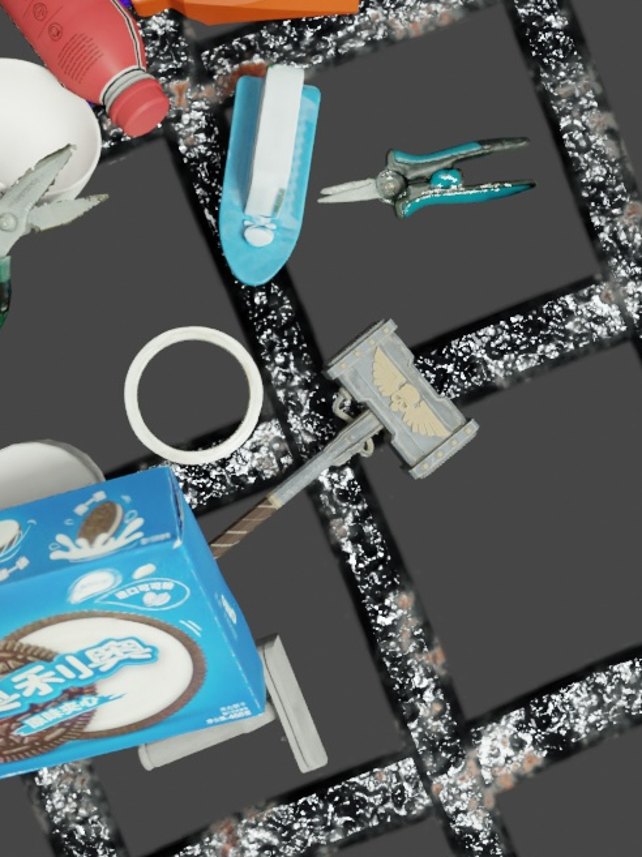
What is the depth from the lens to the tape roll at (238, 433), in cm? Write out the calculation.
Edge pixels: (122, 395), (264, 395)
Physical size across the line of sight: about 9.6 cm
Size in pixels = 264 - 122 = 142 px
Focal length: about 1200 px
Distance from the camera = focal length * physical size / size in pixels = 1200 * 9.6 / 142 = 81.1 cm
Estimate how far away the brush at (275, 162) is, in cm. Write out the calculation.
Edge pixels: (283, 65), (252, 286)
Physical size across the line of sight: about 14.6 cm
Size in pixels = sqrt((283 - 252)^2 + (286 - 65)^2) = 223 px
Distance from the camera = focal length * physical size / size in pixels = 1200 * 14.6 / 223 = 78.6 cm
